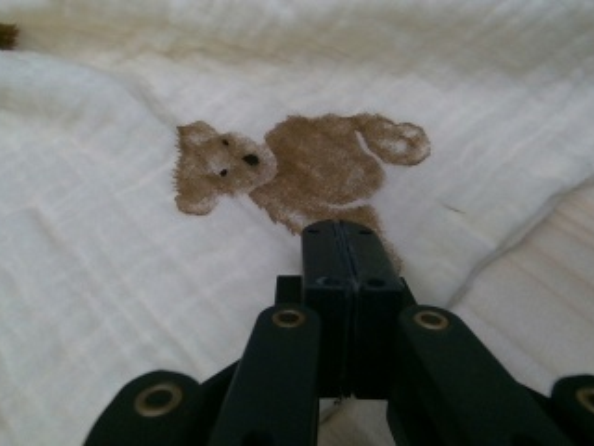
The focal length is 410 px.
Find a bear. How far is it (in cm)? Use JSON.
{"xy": [310, 175], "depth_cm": 12.6}
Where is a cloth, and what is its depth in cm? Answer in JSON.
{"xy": [77, 287], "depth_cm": 11.5}
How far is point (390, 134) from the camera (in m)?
0.133
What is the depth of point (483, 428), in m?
0.047
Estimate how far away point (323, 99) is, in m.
0.140
